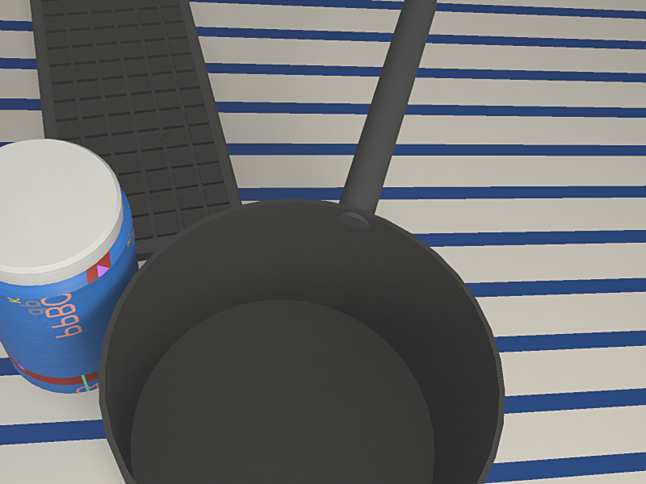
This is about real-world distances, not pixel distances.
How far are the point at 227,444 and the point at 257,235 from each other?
0.129 metres

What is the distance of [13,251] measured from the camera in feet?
1.103

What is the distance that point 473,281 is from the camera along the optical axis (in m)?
0.540

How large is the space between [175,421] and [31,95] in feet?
0.957

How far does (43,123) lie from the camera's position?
54.8cm

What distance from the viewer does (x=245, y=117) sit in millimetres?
594

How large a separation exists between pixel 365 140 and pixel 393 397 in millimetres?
168

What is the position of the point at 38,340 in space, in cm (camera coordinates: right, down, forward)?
(-14.8, 5.1, 38.4)

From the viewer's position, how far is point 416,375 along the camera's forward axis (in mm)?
485

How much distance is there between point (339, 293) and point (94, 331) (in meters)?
0.164

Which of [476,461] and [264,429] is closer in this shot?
[476,461]

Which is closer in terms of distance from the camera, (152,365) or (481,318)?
(481,318)

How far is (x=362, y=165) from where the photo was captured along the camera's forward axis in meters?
0.430

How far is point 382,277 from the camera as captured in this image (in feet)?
1.490

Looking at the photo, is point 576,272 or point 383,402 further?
point 576,272

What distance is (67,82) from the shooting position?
0.569 metres

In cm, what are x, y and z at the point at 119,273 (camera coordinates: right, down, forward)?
(-10.4, 1.6, 37.6)
